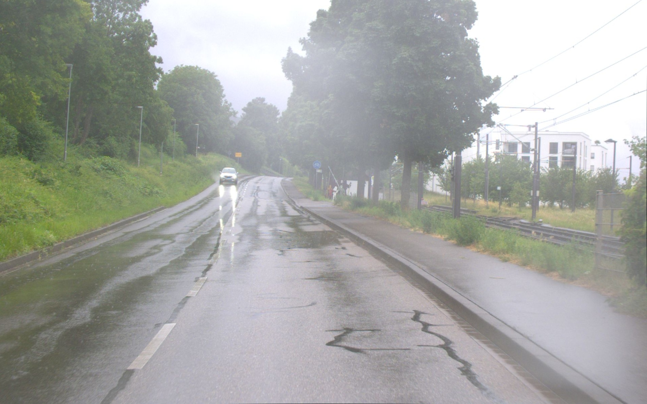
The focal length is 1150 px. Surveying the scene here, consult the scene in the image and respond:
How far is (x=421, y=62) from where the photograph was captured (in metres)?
42.0

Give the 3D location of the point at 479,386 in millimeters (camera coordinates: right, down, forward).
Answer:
(1220, 1451, 8914)

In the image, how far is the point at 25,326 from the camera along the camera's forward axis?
12.2m

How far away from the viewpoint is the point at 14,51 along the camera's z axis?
48.6 metres

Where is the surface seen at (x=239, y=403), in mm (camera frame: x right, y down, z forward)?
(-567, 1416, 7982)

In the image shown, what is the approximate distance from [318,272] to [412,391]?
10932 mm

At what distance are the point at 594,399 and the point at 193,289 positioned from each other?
9.21 metres

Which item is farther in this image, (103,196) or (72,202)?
(103,196)

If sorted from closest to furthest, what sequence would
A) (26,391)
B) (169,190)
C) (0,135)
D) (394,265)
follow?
(26,391), (394,265), (0,135), (169,190)

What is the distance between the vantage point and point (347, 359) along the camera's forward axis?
10.0m

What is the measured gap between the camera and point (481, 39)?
44251mm

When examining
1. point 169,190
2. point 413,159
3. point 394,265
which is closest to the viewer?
point 394,265

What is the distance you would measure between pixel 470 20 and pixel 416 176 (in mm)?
6262

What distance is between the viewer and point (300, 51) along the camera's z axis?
6520cm

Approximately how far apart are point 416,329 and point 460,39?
3149cm

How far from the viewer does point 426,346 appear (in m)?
11.0

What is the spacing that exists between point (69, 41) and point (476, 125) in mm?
15925

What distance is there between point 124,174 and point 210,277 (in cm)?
3756

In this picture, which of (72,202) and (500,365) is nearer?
(500,365)

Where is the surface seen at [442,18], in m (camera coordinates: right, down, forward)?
(4.77, -7.00, 45.20)

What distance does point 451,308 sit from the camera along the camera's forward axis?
14.4 m

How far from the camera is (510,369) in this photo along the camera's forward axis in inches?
375
